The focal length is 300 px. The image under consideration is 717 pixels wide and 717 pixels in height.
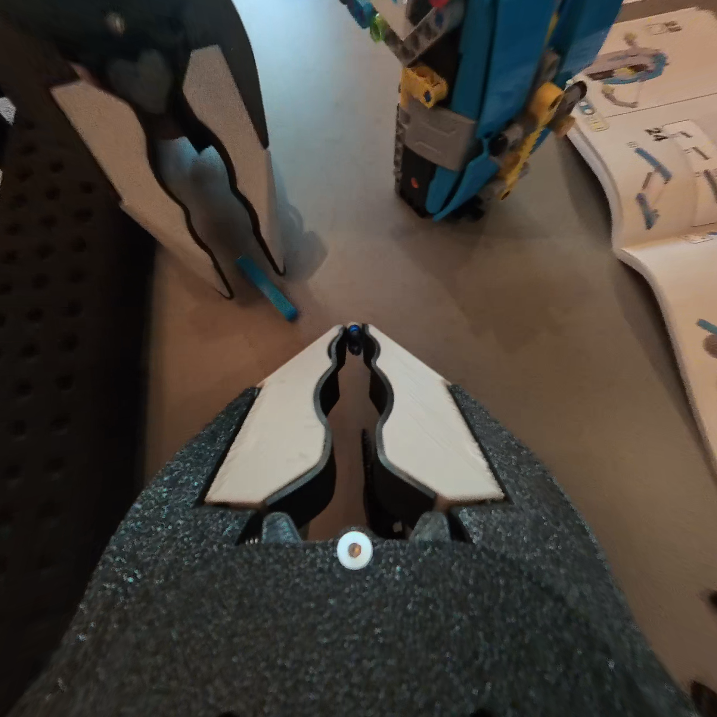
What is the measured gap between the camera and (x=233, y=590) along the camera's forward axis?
47 mm

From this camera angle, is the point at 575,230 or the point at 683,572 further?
the point at 575,230

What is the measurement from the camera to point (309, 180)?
0.21 meters

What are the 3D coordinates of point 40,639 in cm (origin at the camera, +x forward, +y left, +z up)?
(13.4, 14.2, -12.5)

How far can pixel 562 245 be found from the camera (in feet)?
0.62

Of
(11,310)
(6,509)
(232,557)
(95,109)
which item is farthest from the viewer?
(11,310)

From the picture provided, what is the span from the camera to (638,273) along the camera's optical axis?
18.1 cm

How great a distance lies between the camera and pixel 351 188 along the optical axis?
0.21m

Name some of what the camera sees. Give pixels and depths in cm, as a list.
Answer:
- brick-built model [465,116]: 12.8 cm
- dark perforated board [58,271]: 18.2 cm
- open instruction booklet [640,174]: 17.7 cm
- beam [277,298]: 18.4 cm
- small blue pin [353,334]: 14.1 cm

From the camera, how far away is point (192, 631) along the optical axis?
0.04m

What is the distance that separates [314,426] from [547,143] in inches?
9.97

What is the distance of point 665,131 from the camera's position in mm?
185

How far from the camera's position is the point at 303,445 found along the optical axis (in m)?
0.07

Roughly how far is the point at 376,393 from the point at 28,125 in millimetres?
317

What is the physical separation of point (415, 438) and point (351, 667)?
1.78 inches

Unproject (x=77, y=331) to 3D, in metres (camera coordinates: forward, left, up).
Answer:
(0.172, 0.161, 0.016)

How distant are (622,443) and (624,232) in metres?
0.12

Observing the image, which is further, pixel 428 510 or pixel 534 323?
pixel 534 323
